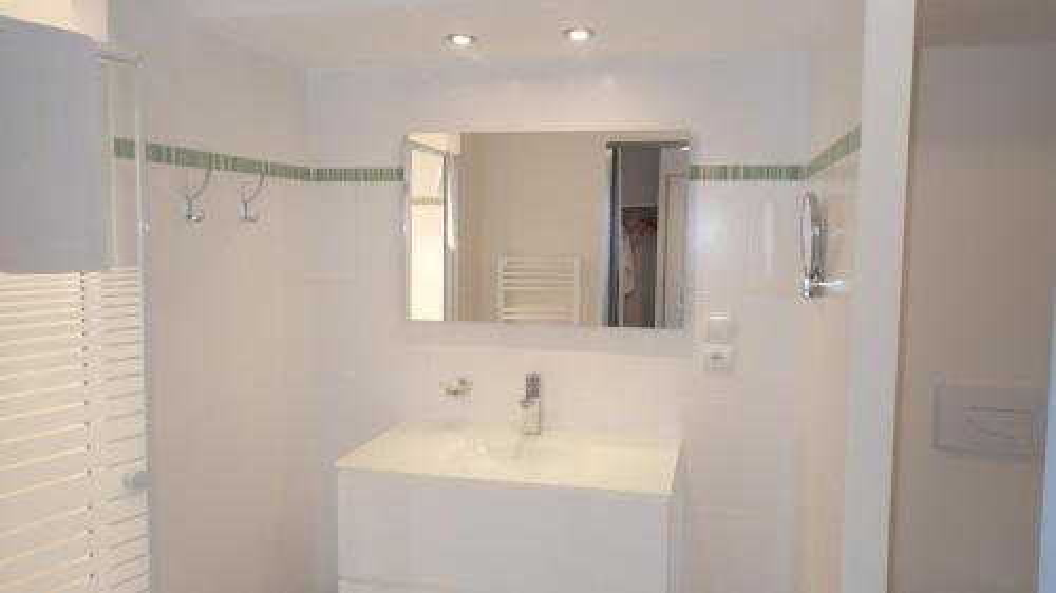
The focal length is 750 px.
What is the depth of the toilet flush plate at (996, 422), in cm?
215.4
